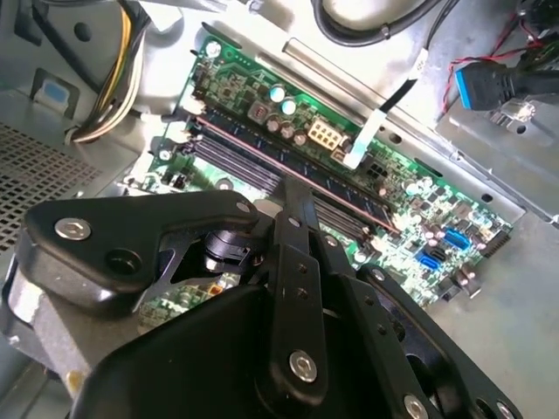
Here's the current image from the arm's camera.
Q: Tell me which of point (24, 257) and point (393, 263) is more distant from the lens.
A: That would be point (393, 263).
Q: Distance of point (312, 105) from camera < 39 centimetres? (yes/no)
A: Yes.
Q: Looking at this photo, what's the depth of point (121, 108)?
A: About 20.6 centimetres from the camera.
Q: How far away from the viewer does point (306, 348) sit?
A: Point (306, 348) sits about 6.7 centimetres away.
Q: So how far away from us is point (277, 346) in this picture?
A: 6.4 centimetres, roughly.
